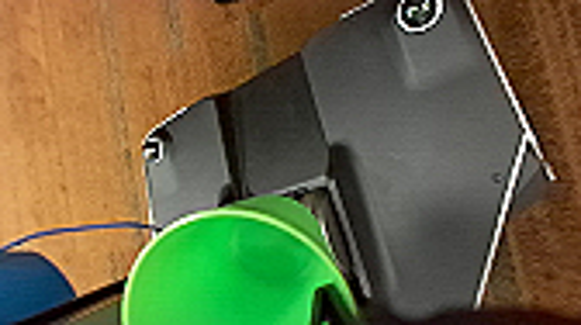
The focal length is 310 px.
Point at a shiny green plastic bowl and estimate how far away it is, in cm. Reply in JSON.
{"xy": [233, 267], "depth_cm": 18.5}
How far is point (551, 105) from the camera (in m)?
0.575
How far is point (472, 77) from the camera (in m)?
0.378
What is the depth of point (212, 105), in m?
0.592
